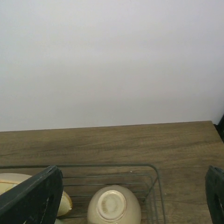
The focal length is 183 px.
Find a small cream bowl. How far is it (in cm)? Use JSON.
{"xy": [113, 207], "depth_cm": 35.0}
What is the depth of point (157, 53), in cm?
43.7
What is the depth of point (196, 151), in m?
0.544
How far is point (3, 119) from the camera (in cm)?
54.2
